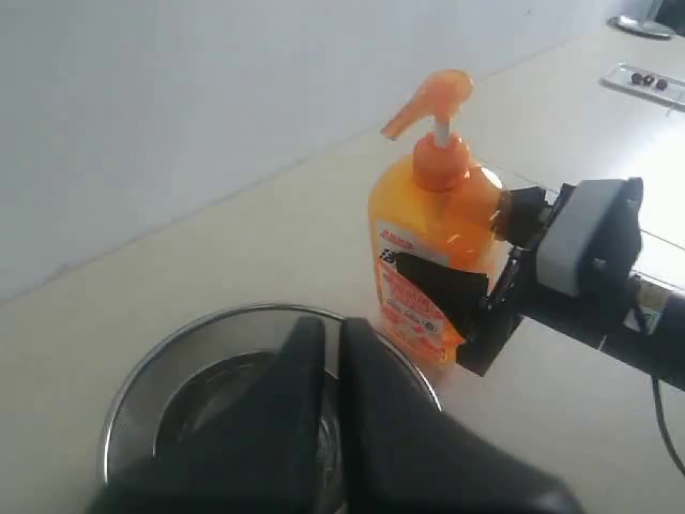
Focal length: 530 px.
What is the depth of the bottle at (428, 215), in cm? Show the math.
Real size ≈ 8.4 cm
Edge pixels: (369, 209), (494, 223)
Size in the image = sqrt((494 - 369)^2 + (223 - 209)^2) = 126 px
Distance = focal length * real size / size in the image = 530 * 8.4 / 126 = 35.3 cm
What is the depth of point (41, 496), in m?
0.353
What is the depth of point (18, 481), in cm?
36.0
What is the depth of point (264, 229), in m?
0.618
